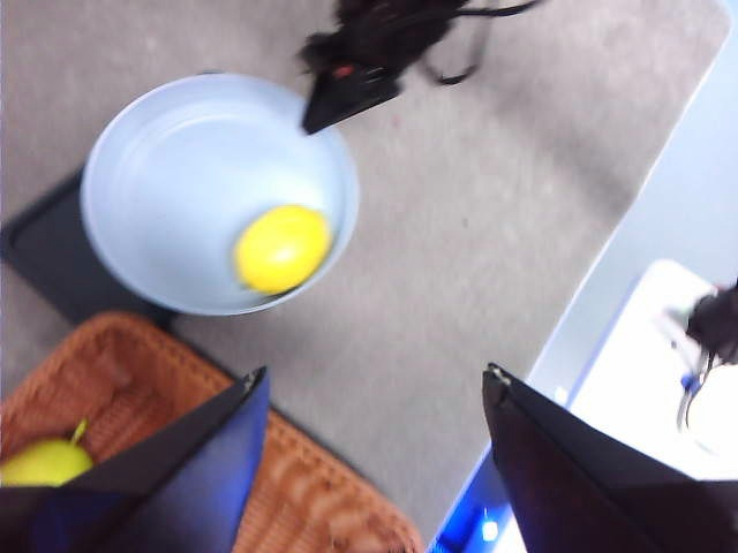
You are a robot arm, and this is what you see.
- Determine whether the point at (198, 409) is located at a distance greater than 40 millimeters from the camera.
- yes
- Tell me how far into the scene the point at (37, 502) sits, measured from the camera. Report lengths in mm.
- 55 millimeters
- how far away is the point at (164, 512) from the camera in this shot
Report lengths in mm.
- 54 millimeters
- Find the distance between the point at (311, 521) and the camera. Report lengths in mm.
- 399 millimeters
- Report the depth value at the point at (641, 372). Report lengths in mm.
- 493 millimeters
